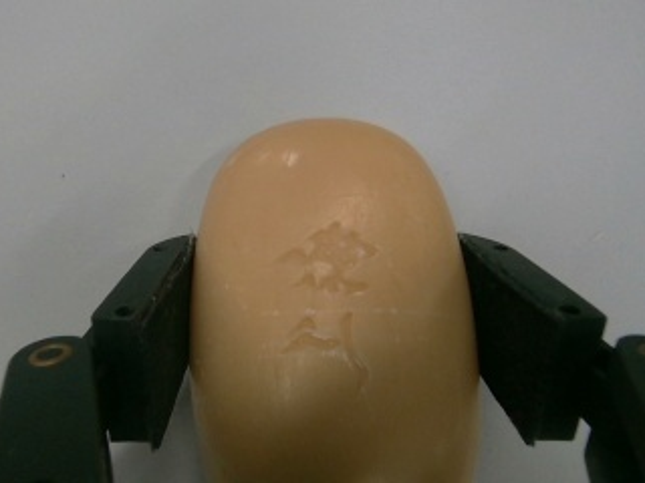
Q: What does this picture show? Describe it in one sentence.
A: Two dark gripper fingers sit on either side of a rounded, peach-tan object that looks like a bar of soap, with a worn design on its surface and a plain grey background.
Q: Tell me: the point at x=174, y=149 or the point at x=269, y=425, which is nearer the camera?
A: the point at x=269, y=425
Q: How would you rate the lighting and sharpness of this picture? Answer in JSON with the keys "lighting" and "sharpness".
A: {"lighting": "somewhat dim and soft", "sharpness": "slightly soft"}
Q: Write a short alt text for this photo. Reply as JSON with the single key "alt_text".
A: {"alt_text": "A smooth, rounded tan object with an embossed mark between two dark gripper fingers, against a plain grey surface"}
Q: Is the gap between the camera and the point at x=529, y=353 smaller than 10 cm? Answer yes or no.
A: yes
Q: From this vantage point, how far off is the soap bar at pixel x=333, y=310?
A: 7.4 cm
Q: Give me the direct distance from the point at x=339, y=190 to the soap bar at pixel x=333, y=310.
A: 2.3 cm
